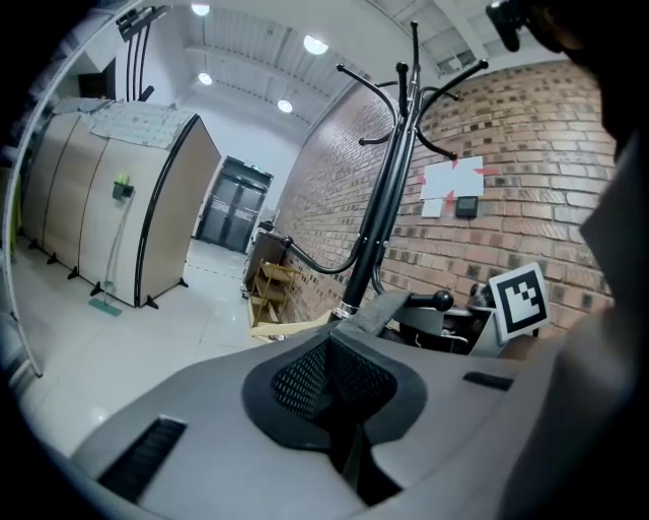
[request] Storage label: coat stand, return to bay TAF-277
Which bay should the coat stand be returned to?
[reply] TAF-277
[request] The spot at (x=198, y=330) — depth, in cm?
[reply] 103.4 cm
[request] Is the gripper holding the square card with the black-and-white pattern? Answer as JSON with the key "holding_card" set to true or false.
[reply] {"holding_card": false}
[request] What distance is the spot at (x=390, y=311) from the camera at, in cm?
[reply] 15.1 cm
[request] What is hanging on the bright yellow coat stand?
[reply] The coat stand is black, not yellow, and no coats hang on it.
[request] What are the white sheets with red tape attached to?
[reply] The brick wall
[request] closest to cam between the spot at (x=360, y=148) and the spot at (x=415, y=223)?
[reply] The spot at (x=415, y=223)
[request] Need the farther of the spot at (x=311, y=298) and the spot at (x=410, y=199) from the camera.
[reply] The spot at (x=311, y=298)
